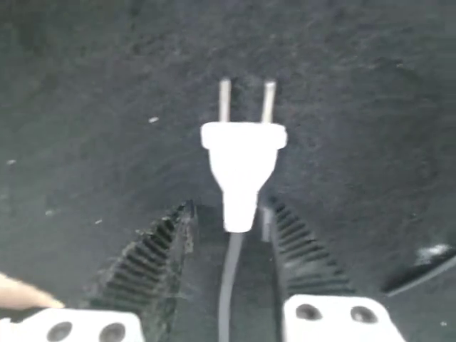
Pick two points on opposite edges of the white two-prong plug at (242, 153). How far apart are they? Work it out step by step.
Physical span ~ 2.5 cm
Endpoints: (209, 161), (286, 144)
Apparent span = sqrt((286 - 209)**2 + (161 - 144)**2) = 79 px
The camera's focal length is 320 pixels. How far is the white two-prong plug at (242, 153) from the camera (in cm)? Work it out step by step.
Depth = focal length * physical span / apparent span = 320 * 2.5 / 79 = 10.1 cm
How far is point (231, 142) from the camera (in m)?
0.099
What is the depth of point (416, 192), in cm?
11.5
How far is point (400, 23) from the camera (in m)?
0.090
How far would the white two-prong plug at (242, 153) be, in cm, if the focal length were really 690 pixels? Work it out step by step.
Depth = focal length * physical span / apparent span = 690 * 2.5 / 79 = 21.8 cm
